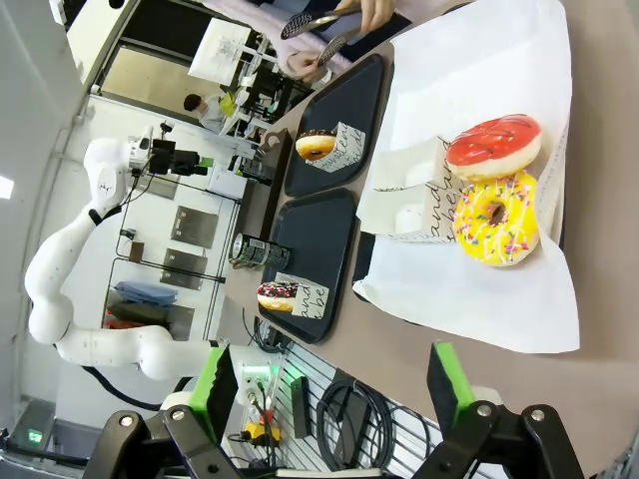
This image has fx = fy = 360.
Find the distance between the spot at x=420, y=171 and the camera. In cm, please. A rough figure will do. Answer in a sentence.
The photo places the spot at x=420, y=171 at a depth of 38 cm.
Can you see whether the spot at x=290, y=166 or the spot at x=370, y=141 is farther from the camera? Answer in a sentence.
Of the spot at x=290, y=166 and the spot at x=370, y=141, the more remote from the camera is the spot at x=290, y=166.
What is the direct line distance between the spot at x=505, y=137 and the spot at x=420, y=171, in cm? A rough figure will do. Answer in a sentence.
The vector from the spot at x=505, y=137 to the spot at x=420, y=171 has a length of 12 cm.
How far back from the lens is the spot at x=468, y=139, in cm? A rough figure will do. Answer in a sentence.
The camera is separated from the spot at x=468, y=139 by 30 cm.
